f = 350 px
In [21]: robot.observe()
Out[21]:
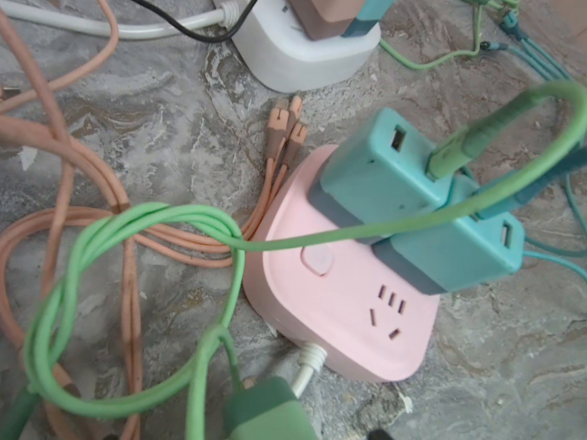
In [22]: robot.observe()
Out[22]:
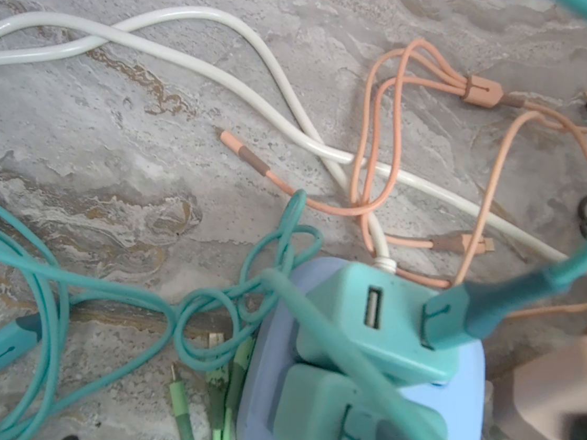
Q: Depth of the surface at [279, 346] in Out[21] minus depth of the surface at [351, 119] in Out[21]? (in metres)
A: -0.085
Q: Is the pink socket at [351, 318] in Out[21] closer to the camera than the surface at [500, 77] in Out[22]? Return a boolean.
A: true
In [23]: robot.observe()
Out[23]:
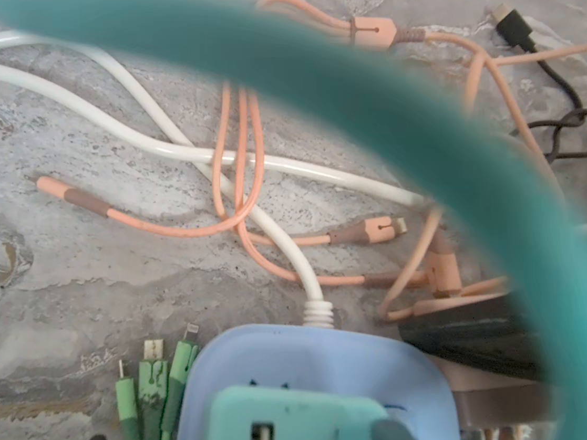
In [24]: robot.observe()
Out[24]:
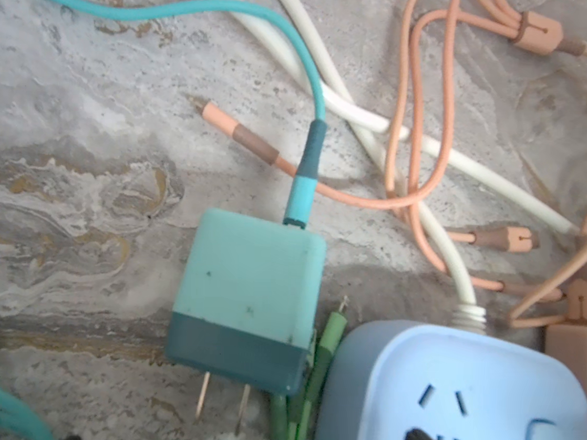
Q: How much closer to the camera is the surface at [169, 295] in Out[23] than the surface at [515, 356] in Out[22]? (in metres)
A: 0.062
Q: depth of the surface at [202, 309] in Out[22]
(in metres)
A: 0.166
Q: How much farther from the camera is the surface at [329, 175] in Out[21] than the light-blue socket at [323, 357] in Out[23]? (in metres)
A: 0.036
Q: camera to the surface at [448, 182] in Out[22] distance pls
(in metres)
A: 0.231
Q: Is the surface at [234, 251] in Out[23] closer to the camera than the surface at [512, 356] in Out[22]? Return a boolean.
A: true
